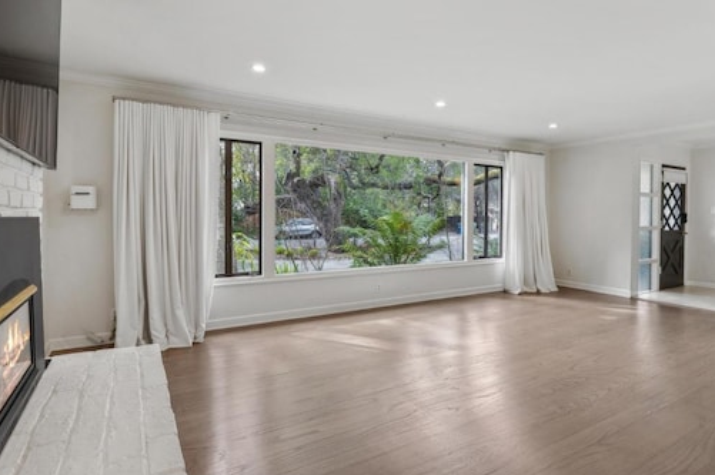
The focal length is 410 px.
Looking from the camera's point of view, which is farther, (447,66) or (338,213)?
(338,213)

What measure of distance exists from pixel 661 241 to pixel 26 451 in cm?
813

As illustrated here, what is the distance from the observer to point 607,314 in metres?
5.15

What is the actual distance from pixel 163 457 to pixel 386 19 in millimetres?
2529

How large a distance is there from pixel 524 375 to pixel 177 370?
2670 mm

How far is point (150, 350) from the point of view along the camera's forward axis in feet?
8.52

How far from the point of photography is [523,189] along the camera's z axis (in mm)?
6537

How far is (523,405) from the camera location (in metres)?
2.72

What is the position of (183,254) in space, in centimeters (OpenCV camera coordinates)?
(-165, 16, 387)

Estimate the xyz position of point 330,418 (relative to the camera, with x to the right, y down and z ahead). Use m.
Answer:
(-0.17, 1.08, 2.51)

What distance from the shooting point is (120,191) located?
11.7 feet

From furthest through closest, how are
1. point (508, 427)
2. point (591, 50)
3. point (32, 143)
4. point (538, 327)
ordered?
1. point (538, 327)
2. point (591, 50)
3. point (508, 427)
4. point (32, 143)

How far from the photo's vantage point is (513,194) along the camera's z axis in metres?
6.46

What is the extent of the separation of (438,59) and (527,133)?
3470 millimetres

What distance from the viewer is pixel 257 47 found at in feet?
9.59

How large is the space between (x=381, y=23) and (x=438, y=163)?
431 centimetres

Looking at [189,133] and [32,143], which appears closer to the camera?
[32,143]

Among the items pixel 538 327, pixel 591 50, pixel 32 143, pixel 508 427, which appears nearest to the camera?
pixel 32 143

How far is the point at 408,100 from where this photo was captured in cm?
435

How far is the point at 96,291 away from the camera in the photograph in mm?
3641

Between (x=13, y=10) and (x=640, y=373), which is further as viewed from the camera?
(x=640, y=373)

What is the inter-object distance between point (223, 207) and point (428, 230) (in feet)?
10.9

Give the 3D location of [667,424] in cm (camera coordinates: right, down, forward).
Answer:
(179, 108, 250)
